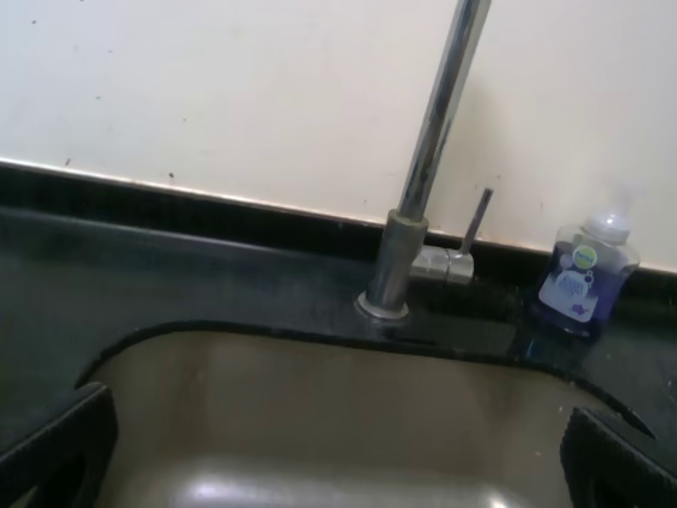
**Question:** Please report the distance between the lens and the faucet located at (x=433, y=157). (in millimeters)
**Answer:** 365 mm

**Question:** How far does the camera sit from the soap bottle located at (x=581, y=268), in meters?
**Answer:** 0.434 m

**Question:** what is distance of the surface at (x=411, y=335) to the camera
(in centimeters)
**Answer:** 39.6 cm

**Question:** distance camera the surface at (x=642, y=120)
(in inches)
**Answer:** 18.4 in

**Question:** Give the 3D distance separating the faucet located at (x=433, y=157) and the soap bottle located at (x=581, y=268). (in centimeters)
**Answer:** 19.2 cm

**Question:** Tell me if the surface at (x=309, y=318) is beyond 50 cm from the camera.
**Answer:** no

